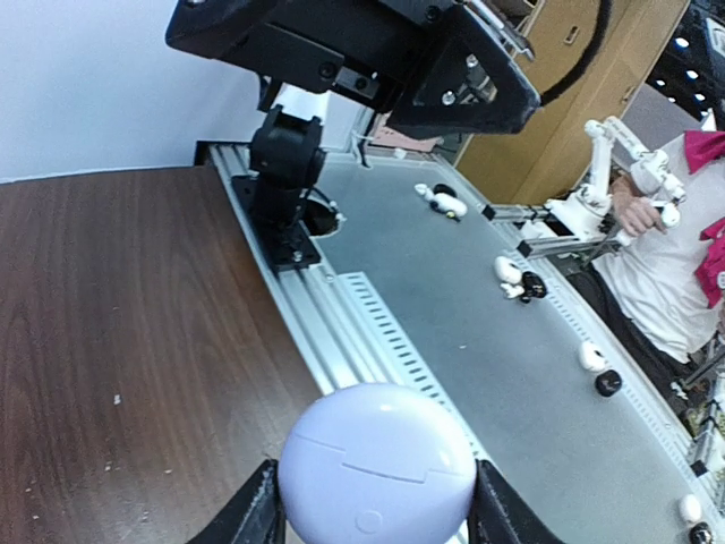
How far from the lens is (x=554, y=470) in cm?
37.0

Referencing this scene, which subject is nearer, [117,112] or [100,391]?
[100,391]

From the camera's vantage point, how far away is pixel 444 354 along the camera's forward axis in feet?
1.456

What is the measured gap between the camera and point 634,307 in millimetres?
790

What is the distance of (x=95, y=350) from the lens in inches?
11.09

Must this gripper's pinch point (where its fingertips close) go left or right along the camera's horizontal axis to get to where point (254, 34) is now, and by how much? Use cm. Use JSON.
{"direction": "left", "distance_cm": 4.9}

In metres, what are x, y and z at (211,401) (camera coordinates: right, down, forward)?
(-0.140, 0.102, 0.300)

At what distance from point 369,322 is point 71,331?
32.1 centimetres

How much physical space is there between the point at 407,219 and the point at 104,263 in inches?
18.26

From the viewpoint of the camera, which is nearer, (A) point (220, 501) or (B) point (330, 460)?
(B) point (330, 460)

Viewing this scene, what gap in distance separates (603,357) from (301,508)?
0.653 meters

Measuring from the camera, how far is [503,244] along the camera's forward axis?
2.338 feet

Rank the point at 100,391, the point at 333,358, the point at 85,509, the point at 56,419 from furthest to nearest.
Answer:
1. the point at 333,358
2. the point at 100,391
3. the point at 56,419
4. the point at 85,509

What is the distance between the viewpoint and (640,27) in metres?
1.547

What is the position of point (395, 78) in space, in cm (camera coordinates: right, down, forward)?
(1.1, -9.5, 15.9)

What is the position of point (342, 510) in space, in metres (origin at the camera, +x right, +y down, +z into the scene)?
(-0.007, 0.050, 0.074)

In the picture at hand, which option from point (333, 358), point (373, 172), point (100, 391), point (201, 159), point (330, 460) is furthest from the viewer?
point (373, 172)

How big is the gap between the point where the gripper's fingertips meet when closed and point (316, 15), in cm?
17.0

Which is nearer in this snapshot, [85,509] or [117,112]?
[85,509]

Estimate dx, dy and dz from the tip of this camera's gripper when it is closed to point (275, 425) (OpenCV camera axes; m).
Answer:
(-0.085, 0.070, 0.215)

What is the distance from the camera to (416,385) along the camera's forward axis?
0.395 m

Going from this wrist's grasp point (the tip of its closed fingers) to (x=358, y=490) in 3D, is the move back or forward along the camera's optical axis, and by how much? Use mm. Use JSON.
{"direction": "back", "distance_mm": 17}

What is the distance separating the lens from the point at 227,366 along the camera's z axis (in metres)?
0.330

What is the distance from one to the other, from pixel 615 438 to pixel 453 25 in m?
0.550

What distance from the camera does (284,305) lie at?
1.340 feet

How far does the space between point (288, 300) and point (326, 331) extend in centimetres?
5.6

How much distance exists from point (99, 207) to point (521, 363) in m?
0.595
